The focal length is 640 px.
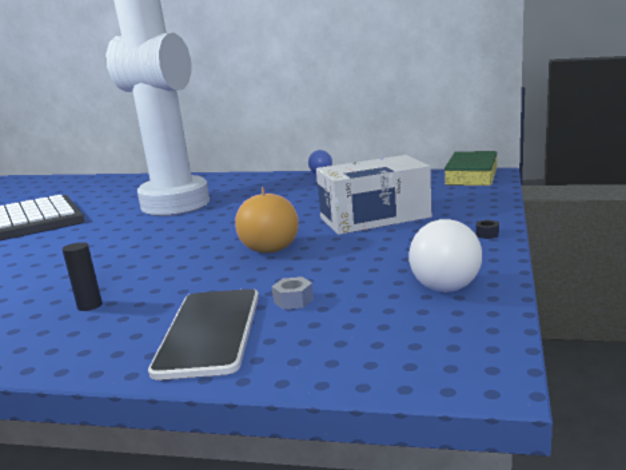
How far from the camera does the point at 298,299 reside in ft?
1.891

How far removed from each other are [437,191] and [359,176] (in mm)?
191

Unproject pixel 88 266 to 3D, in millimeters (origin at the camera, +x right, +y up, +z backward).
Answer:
(-206, -30, -611)

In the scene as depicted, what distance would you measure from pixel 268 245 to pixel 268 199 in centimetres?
4.9

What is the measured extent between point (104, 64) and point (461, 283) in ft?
3.469

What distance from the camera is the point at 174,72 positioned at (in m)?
0.849

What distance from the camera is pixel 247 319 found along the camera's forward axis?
550 millimetres

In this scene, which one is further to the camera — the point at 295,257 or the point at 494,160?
the point at 494,160

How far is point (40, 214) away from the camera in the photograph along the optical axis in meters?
0.893

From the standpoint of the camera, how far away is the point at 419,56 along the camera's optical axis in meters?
1.189

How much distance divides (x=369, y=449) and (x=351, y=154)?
73.3 cm

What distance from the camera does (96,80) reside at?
4.535ft

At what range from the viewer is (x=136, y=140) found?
4.615 ft

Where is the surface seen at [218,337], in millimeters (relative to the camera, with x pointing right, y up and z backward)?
(-76, -83, -525)

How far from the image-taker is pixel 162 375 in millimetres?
484
